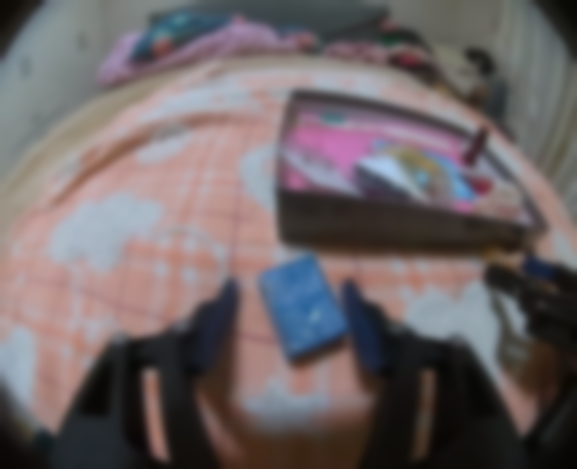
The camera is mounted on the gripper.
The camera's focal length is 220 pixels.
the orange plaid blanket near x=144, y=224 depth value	5.6 in
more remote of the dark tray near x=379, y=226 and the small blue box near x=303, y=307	the dark tray
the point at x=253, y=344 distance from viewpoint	3.9 in
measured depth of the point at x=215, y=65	20.2 in
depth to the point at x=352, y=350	3.9 in
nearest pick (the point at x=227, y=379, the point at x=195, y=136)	the point at x=227, y=379
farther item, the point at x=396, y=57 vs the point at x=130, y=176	the point at x=396, y=57
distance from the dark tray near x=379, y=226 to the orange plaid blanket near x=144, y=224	6.4 in
